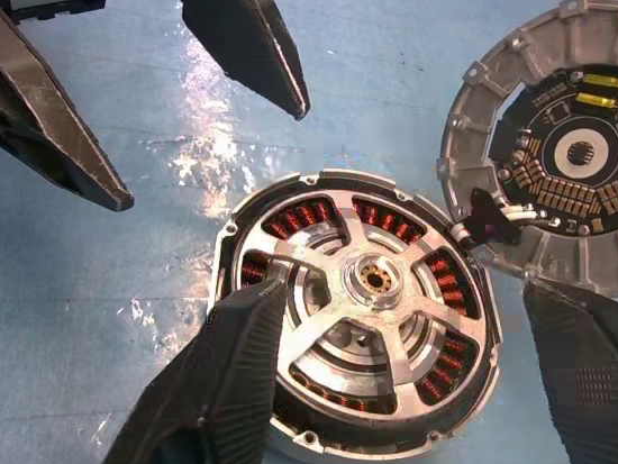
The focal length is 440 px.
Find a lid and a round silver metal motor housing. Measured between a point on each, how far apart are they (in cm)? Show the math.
Lid: pixel (600, 90), depth ≈ 13.5 cm
Round silver metal motor housing: pixel (390, 343), depth ≈ 13.2 cm
Offset across the image ≈ 10.1 cm
Depth offset = 13.5 − 13.2 = 0.3 cm
Total distance = √(offset across the image² + depth offset²) = √(10.1² + 0.3²) = 10.1 cm
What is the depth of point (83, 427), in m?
0.128
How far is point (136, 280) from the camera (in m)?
0.153
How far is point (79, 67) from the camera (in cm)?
19.2
